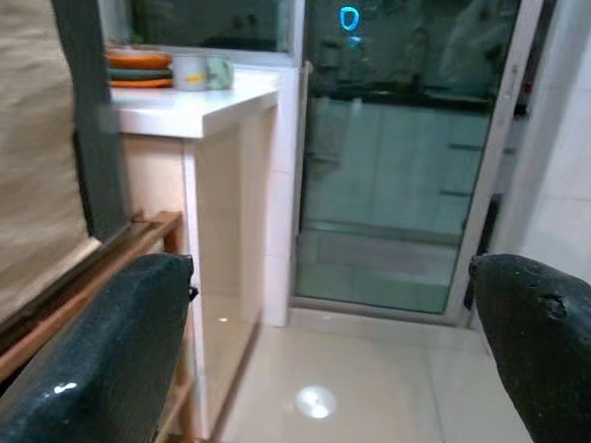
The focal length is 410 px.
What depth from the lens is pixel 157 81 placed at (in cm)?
93.1

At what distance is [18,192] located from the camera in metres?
0.376

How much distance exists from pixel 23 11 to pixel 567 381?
0.456 meters

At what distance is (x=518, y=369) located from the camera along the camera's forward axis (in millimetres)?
80

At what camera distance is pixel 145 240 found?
595 mm

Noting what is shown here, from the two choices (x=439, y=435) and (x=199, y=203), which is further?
(x=439, y=435)

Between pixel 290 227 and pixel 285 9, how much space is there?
1.967 feet

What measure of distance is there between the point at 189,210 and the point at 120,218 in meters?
0.148

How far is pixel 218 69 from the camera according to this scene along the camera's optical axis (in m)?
0.986

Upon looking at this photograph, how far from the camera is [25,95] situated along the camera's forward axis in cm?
37.0

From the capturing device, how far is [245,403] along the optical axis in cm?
106.0

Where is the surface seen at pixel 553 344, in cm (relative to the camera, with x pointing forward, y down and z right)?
(6.8, 2.1, 4.4)

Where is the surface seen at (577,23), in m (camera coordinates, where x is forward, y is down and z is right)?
(0.990, -0.480, 0.685)

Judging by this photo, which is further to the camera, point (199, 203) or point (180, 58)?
point (180, 58)

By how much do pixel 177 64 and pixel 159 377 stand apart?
3.149ft

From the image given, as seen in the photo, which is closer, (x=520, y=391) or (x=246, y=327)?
(x=520, y=391)

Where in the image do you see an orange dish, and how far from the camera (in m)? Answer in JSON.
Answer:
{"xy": [140, 60], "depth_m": 0.910}

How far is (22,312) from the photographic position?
39.9cm

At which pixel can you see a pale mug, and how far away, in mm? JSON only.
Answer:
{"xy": [191, 73], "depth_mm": 935}
